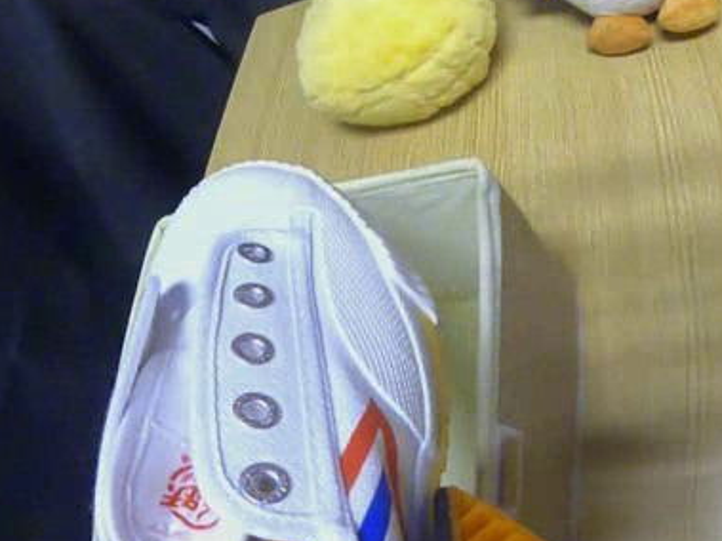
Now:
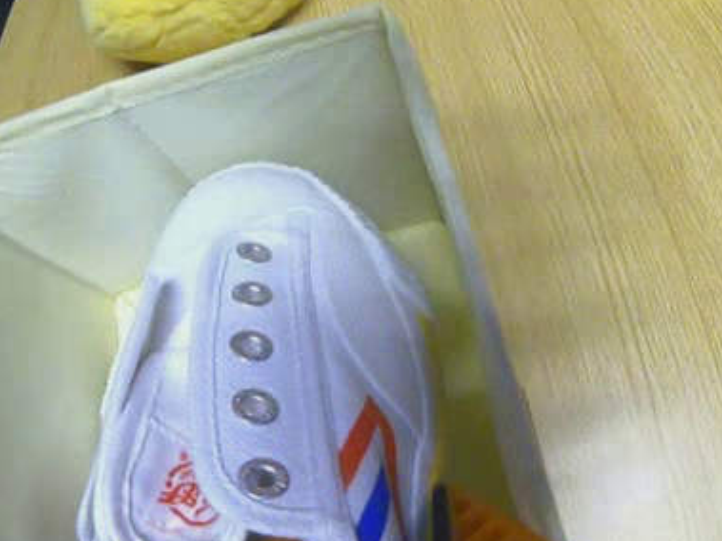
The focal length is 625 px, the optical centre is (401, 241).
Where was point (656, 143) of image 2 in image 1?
out of view
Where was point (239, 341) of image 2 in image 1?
moved
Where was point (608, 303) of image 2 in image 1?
[680, 385]
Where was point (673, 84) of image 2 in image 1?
out of view
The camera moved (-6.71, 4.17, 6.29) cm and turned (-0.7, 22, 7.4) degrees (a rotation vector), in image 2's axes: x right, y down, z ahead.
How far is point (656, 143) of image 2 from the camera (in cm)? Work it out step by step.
Match in image 1: out of view, so can't triangulate
Depth by eye ≈ 32.9 cm
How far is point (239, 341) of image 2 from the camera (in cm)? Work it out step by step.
Match in image 1: it moved, so can't triangulate
Depth by eye ≈ 12.2 cm
